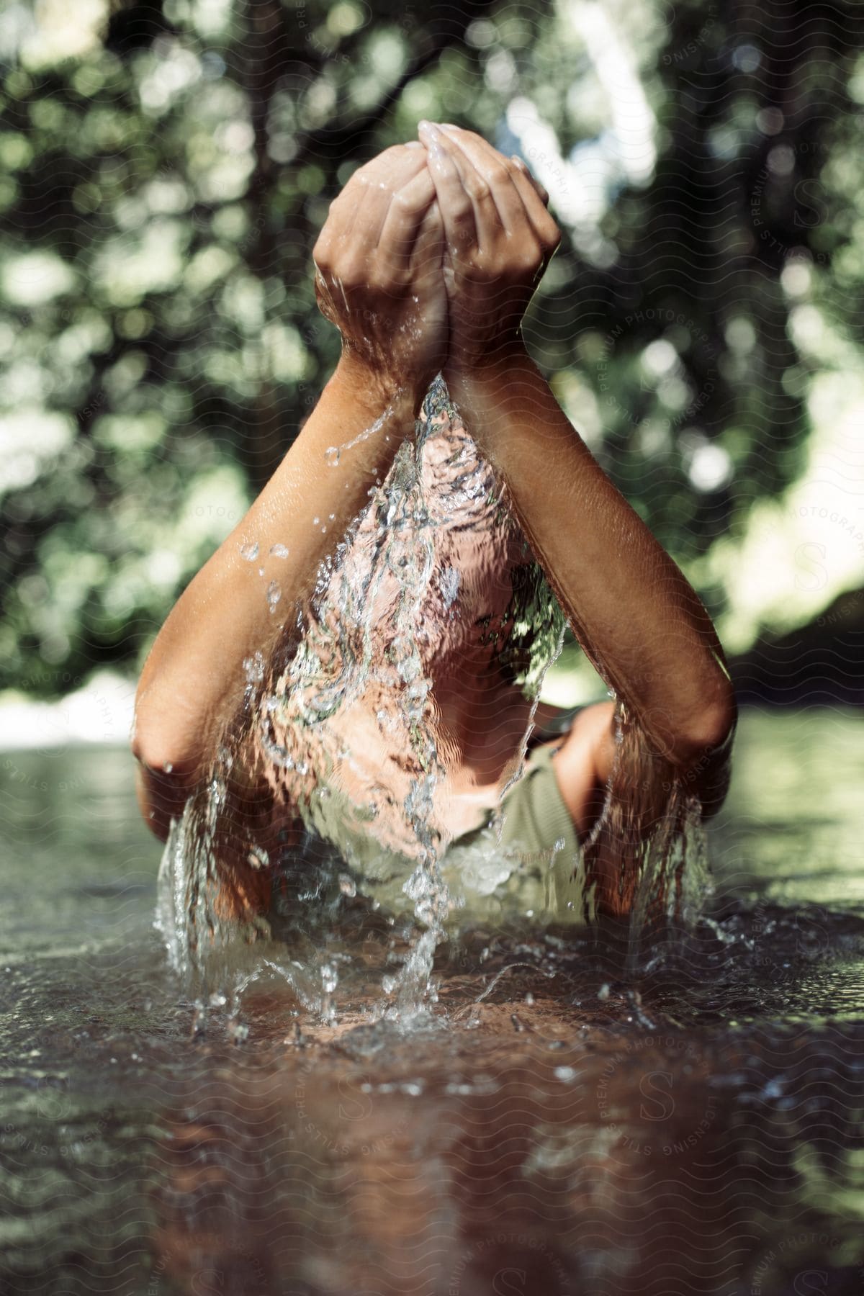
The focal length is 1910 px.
| the person in water at (605, 569) depth (from camera) | 42.7 inches |
| d(the person in water at (605, 569), the green tank top at (478, 855)) | 11.8 inches |
| viewer distance to the surface at (340, 1109) | 42.5 inches |
| camera depth of the green tank top at (478, 855) | 51.5 inches |
| the surface at (282, 500) distance to camera | 43.1 inches |
| spatial distance the surface at (340, 1109) to the surface at (282, 500) | 13.7 inches |
